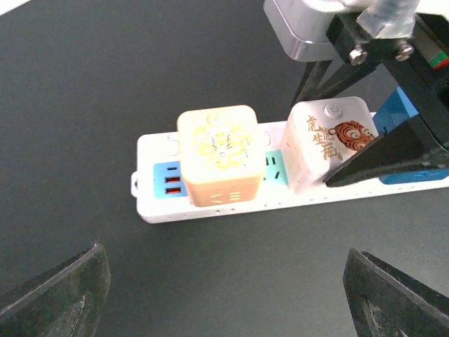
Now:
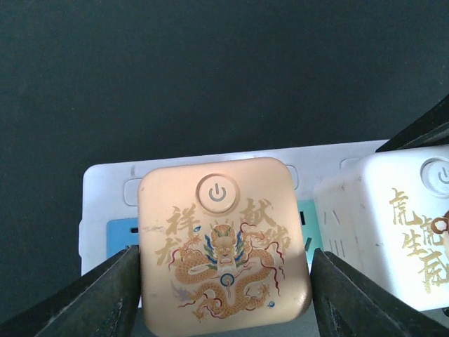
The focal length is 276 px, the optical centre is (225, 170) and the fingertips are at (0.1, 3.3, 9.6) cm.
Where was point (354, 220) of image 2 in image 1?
[293, 137]
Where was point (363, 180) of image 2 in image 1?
[293, 113]
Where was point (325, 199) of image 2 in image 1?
[283, 140]
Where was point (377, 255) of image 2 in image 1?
[300, 147]
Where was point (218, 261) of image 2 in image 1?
[218, 147]
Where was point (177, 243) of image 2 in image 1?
[198, 140]
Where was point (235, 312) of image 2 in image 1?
[227, 167]
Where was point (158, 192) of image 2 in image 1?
[187, 119]
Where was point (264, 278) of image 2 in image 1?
[241, 154]
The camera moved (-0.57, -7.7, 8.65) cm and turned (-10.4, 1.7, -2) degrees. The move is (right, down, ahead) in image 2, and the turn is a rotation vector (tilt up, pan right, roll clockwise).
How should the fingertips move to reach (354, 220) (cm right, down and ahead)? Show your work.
In image 1: (293, 137)
Lens distortion: small
Without the rotation = (293, 137) rotated by (10.4, -1.7, 2) degrees = (289, 87)
Shift in y = 87 − 220 = -133 px
Pixels from centre = 87 − 170 = -83 px
Depth = (focal length × move down − pixels from centre × move ahead) ÷ shift = (276 × (-7.7) − (-83) × 8.65) ÷ (-133) = (-2125.2 − (-717.95)) ÷ (-133) = -1407.25 ÷ (-133) = 10.6 cm
Right of the camera = (x − centre x) × depth ÷ focal length = (354 − 225) × 10.6 ÷ 276 = 5.0 cm
Down from the camera = (y − centre y) × depth ÷ focal length = (220 − 170) × 10.6 ÷ 276 = 1.9 cm
From the fingertips = (right, down, depth) − fingertips = (5.0, 1.9, 10.6) − (0.1, 3.3, 9.6) = (4.9, -1.4, 1.0) cm
Between the fingers? no
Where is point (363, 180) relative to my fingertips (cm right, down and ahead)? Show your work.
In image 1: (293, 113)
Lens distortion: small
Without the rotation = (293, 113) rotated by (10.4, -1.7, 2) degrees = (291, 61)
Shift in y = 61 − 180 = -119 px
Pixels from centre = 61 − 170 = -109 px
Depth = (focal length × move down − pixels from centre × move ahead) ÷ shift = (276 × (-7.7) − (-109) × 8.65) ÷ (-119) = (-2125.2 − (-942.85)) ÷ (-119) = -1182.35 ÷ (-119) = 9.9 cm
Right of the camera = (x − centre x) × depth ÷ focal length = (363 − 225) × 9.9 ÷ 276 = 5.0 cm
Down from the camera = (y − centre y) × depth ÷ focal length = (180 − 170) × 9.9 ÷ 276 = 0.4 cm
From the fingertips = (right, down, depth) − fingertips = (5.0, 0.4, 9.9) − (0.1, 3.3, 9.6) = (4.9, -2.9, 0.3) cm
Between the fingers? no
